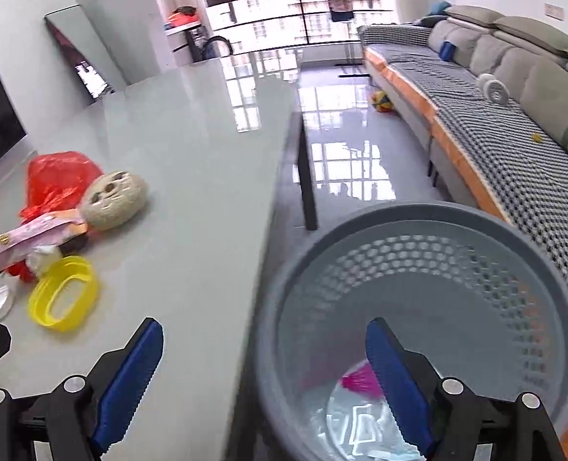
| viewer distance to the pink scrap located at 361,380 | 37.3 centimetres |
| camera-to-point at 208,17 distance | 284.4 centimetres |
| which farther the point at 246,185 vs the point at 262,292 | the point at 246,185 |
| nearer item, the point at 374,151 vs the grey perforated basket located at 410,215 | the grey perforated basket located at 410,215 |
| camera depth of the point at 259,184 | 28.9 centimetres |
